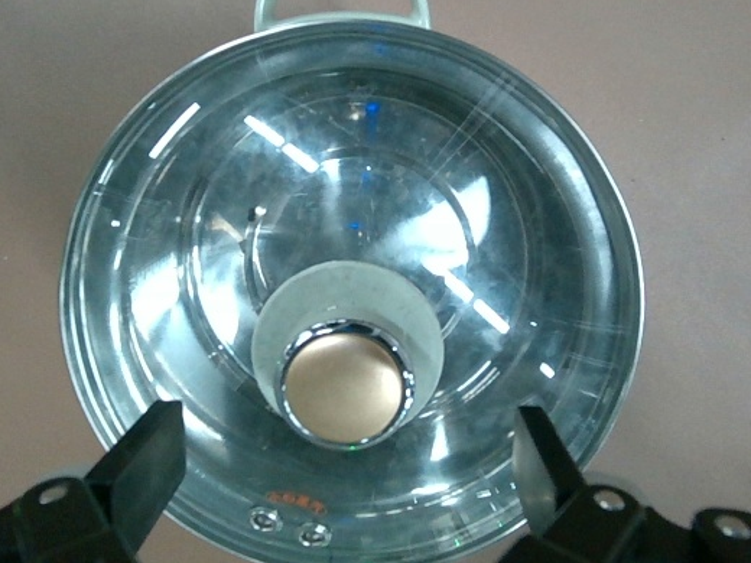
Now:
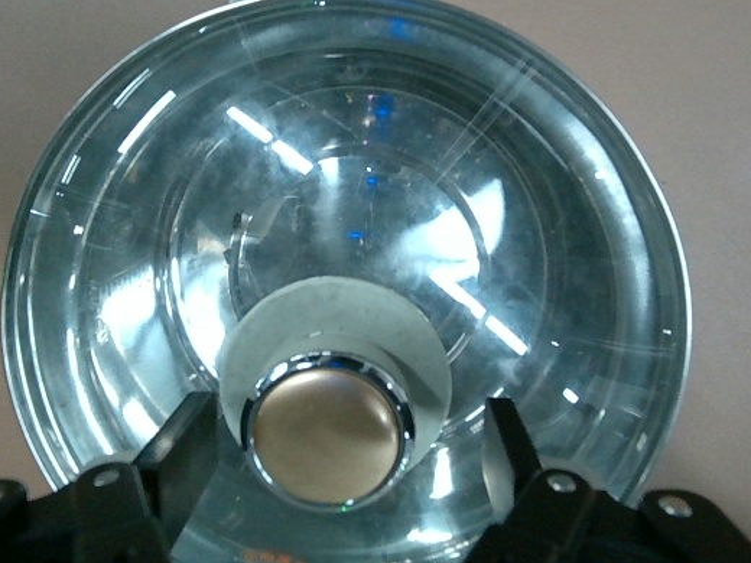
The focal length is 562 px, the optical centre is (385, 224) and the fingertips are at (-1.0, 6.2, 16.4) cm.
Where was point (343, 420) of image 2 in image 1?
[357, 375]
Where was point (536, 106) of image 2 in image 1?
[514, 117]
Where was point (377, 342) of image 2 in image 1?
[383, 314]
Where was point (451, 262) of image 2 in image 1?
[443, 252]
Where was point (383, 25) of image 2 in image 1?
[385, 49]
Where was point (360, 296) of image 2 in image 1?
[368, 277]
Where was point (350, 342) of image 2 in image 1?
[361, 313]
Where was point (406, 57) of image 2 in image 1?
[404, 74]
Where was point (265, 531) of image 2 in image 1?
[285, 479]
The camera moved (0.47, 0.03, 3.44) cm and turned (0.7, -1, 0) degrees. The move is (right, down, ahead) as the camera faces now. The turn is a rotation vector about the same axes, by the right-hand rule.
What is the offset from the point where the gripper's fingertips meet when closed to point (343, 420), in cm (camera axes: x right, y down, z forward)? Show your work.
In image 1: (357, 375)
Lens distortion: small
Without the rotation = (357, 375) rotated by (-0.7, 1, 0) degrees = (367, 382)
Parallax in y = 382 - 420 = -38 px
Pixels from centre = 382 - 224 = 158 px
Depth = (focal length × move down - pixels from centre × move ahead) / parallax = (562 × 0.03 - 158 × 3.44) / (-38) = (16.86 - 543.52) / (-38) = -526.66 / (-38) = 13.9 cm
Right of the camera = (x - centre x) × depth / focal length = (343 - 385) × 13.9 / 562 = -1.0 cm
Down from the camera = (y - centre y) × depth / focal length = (420 - 224) × 13.9 / 562 = 4.8 cm
From the fingertips = (right, down, depth) - fingertips = (-1.0, 4.8, 13.9) - (-1.0, 6.2, 16.4) = (0.0, -1.4, -2.5) cm
Between the fingers? maybe
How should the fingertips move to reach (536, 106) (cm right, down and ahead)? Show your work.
In image 1: (514, 117)
Lens distortion: small
Without the rotation = (514, 117) rotated by (-0.7, 1, 0) degrees = (524, 124)
Parallax in y = 124 - 106 = 18 px
Pixels from centre = 124 - 224 = -100 px
Depth = (focal length × move down - pixels from centre × move ahead) / parallax = (562 × 0.03 - (-100) × 3.44) / 18 = (16.86 - (-344)) / 18 = 360.86 / 18 = 20.0 cm
Right of the camera = (x - centre x) × depth / focal length = (536 - 385) × 20.0 / 562 = 5.4 cm
Down from the camera = (y - centre y) × depth / focal length = (106 - 224) × 20.0 / 562 = -4.2 cm
From the fingertips = (right, down, depth) - fingertips = (5.4, -4.2, 20.0) - (-1.0, 6.2, 16.4) = (6.4, -10.4, 3.6) cm
Between the fingers? no
